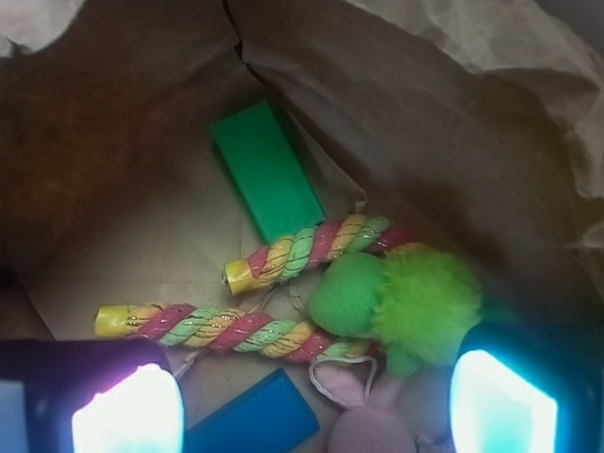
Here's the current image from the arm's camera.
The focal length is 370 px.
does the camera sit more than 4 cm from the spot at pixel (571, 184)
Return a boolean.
True

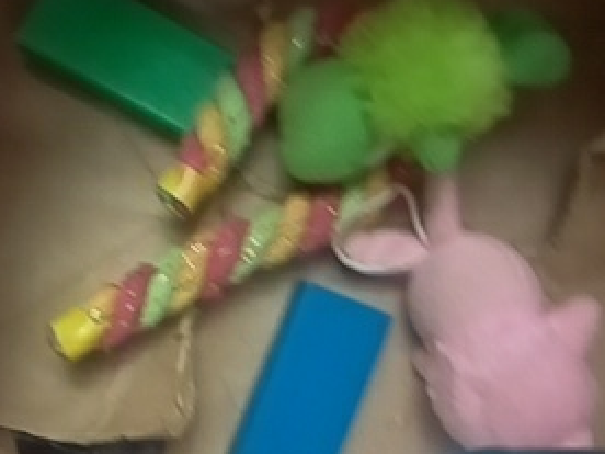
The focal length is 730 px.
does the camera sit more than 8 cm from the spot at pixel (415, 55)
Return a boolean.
True

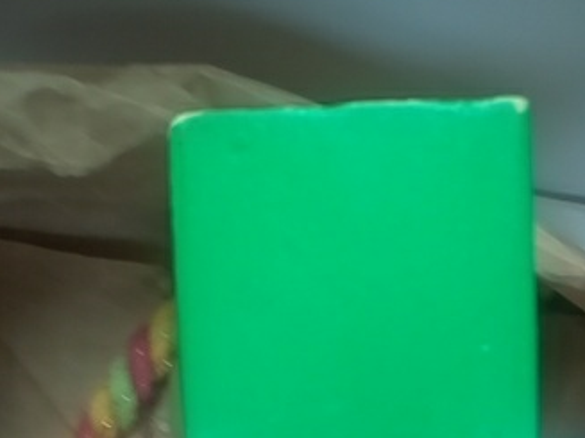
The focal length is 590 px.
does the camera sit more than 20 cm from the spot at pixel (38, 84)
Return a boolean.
False

